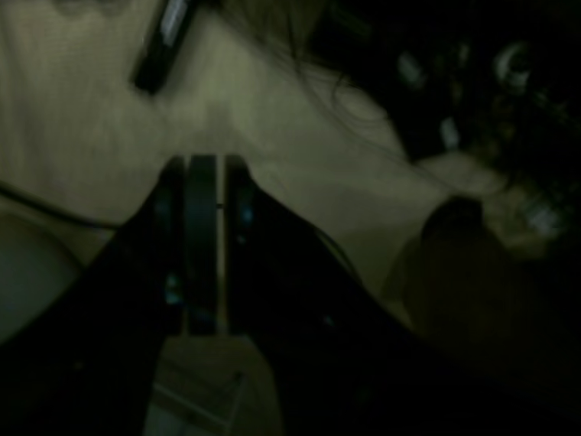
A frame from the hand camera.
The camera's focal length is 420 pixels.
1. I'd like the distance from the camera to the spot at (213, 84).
0.238m
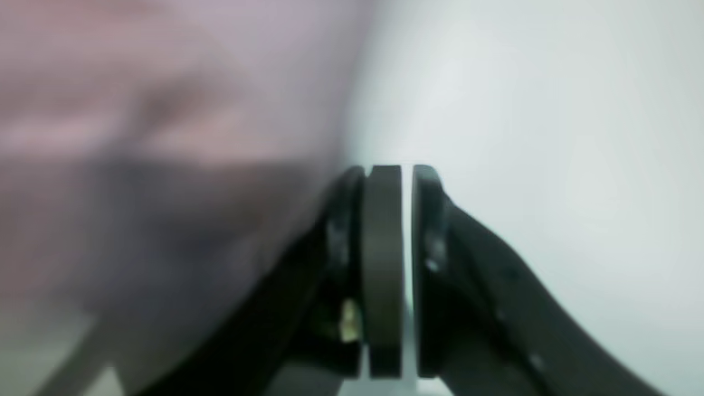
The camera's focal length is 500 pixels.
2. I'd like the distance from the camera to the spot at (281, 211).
0.131m
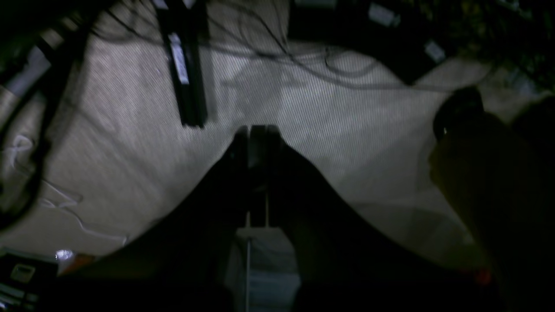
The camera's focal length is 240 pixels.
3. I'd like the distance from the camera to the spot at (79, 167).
0.688m
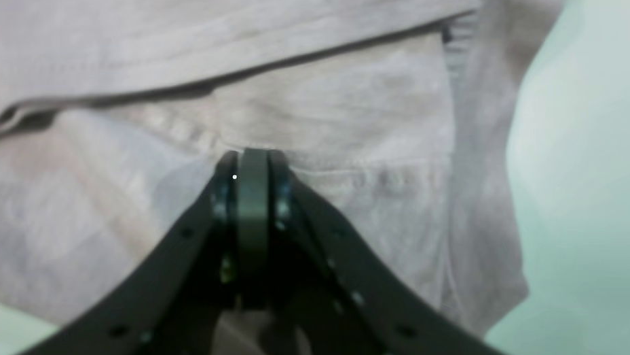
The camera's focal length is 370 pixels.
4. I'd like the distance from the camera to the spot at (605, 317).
0.145m
